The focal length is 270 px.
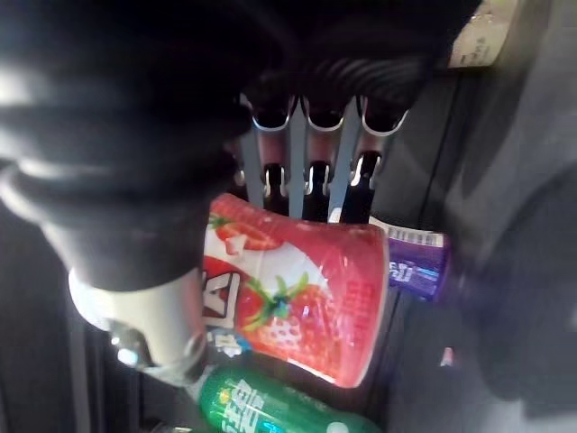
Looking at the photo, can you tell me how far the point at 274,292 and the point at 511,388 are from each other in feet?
0.249

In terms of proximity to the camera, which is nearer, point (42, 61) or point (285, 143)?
point (42, 61)

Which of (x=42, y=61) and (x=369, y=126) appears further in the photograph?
(x=369, y=126)

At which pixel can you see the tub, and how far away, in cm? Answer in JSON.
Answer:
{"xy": [297, 289], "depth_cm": 8.6}

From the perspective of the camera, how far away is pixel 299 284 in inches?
3.39

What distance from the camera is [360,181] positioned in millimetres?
126

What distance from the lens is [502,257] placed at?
10.3cm

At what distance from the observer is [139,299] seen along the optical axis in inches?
2.42

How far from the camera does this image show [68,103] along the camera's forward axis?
0.038 metres

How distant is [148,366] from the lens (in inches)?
2.78

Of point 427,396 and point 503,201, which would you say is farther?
point 427,396

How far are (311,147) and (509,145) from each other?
0.287ft

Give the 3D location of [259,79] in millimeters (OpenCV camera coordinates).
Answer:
(-5, -32, 59)

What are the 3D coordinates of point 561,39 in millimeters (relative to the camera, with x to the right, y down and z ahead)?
(95, -64, 89)

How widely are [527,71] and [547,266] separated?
0.095 metres

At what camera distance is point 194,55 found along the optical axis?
0.140 feet

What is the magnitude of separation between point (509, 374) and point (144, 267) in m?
0.108

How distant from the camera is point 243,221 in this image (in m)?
0.095
